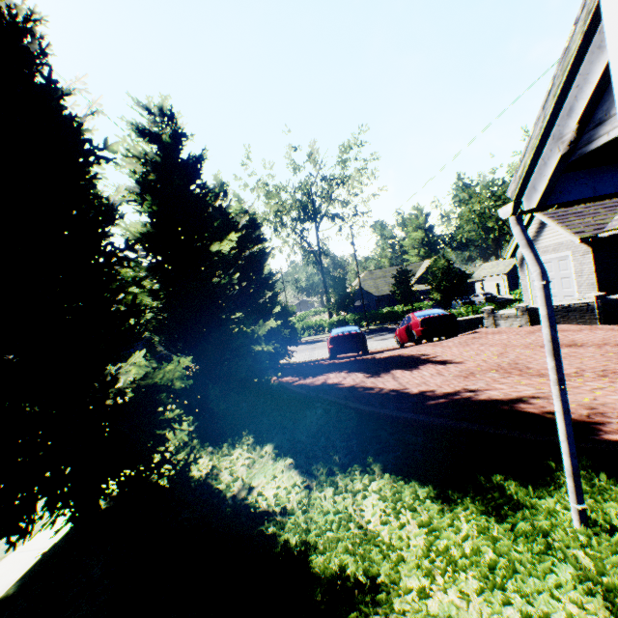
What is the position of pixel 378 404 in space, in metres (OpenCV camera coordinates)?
(1.55, 2.14, 6.96)

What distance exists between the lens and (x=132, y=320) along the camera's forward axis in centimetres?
971

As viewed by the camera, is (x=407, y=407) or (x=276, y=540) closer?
(x=276, y=540)

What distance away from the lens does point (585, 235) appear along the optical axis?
1352 centimetres

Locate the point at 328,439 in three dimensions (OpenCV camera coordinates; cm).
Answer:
(38, 251, 593)

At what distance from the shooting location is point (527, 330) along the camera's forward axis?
1177cm

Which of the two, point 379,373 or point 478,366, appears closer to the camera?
point 478,366

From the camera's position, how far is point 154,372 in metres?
5.81

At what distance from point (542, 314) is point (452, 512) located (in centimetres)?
247

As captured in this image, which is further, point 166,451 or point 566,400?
point 166,451

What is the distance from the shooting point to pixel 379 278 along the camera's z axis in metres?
51.2

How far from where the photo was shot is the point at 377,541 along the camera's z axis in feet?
11.9

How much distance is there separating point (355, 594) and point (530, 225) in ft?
65.1

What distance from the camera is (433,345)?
486 inches

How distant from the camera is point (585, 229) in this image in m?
13.8

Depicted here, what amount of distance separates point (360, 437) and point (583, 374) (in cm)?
525

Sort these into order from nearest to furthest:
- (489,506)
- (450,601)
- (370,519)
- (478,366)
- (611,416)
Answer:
(450,601)
(489,506)
(370,519)
(611,416)
(478,366)

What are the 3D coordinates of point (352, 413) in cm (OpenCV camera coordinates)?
(96, 230, 677)

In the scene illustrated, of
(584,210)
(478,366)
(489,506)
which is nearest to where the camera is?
(489,506)

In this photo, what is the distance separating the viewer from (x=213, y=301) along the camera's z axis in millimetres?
10203

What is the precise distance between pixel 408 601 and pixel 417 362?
7577mm

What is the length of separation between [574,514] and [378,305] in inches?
1817

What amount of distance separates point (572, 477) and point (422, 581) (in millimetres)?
1789
